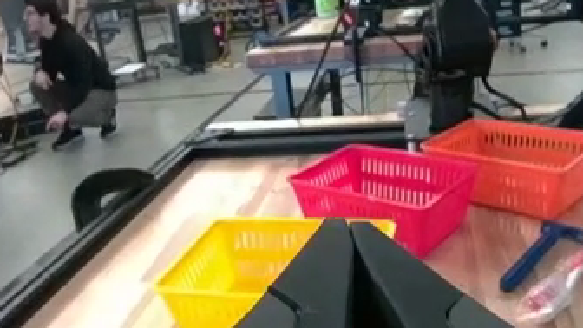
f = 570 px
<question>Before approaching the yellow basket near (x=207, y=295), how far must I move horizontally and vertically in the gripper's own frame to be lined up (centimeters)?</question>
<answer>The in-plane displacement from the gripper axis to the yellow basket near (x=207, y=295) amounts to 6.8 cm left and 15.0 cm down.</answer>
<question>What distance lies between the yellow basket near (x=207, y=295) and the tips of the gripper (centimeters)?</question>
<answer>The fingertips are 26.8 cm from the yellow basket near (x=207, y=295).</answer>
